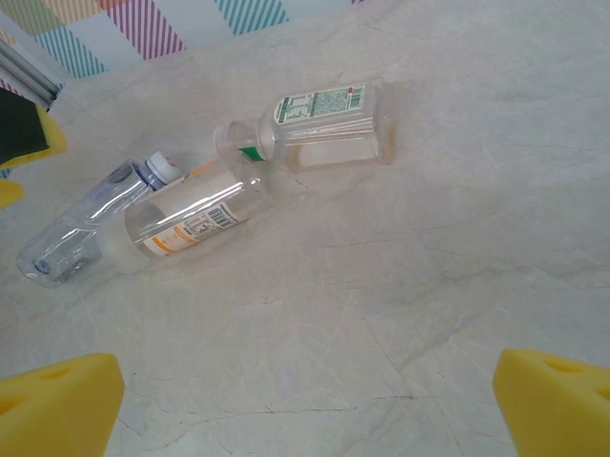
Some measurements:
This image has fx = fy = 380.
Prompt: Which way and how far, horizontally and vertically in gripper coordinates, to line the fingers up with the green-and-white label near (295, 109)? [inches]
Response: Aligning the claw with the green-and-white label near (295, 109) in the gripper's frame takes 0.3 in to the left and 1.0 in up.

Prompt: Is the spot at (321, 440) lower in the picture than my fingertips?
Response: Yes.

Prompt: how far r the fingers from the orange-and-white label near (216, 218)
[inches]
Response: I estimate 9.4 in.

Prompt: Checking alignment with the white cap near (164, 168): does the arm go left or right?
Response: I'd say left.

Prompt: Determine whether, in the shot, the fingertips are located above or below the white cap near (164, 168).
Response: In the shot, the fingertips are below the white cap near (164, 168).

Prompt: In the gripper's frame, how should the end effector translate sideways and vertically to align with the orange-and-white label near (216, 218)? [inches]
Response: Move the gripper 2.9 in to the left and 2.3 in down.

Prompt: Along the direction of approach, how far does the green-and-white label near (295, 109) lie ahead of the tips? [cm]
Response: 25.1 cm or so.

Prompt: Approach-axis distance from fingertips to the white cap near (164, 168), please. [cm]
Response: The white cap near (164, 168): 29.7 cm.

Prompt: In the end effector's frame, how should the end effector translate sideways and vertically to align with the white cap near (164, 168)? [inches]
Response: To line the gripper up with the white cap near (164, 168) in its own frame, it should move 5.5 in to the left and 1.5 in down.

